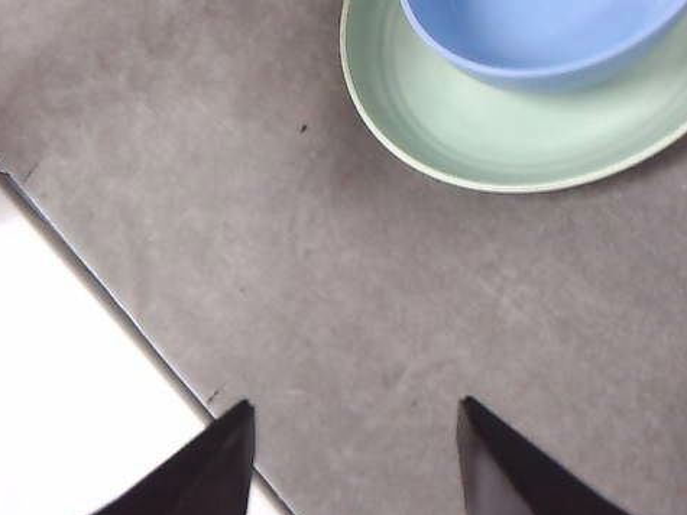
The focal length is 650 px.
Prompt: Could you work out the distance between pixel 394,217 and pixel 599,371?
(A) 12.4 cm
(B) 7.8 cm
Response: A

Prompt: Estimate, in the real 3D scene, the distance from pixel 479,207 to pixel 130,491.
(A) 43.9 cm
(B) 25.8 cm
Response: B

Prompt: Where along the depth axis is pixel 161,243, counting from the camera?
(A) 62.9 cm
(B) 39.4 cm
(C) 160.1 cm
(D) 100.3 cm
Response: B

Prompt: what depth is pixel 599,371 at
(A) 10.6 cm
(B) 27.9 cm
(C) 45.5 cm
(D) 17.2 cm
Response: B

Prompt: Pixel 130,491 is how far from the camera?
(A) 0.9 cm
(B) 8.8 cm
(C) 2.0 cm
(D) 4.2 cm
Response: B

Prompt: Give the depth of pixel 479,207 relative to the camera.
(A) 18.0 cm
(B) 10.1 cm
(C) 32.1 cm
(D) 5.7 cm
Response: C

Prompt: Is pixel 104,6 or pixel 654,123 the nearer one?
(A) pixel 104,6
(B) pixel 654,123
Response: B

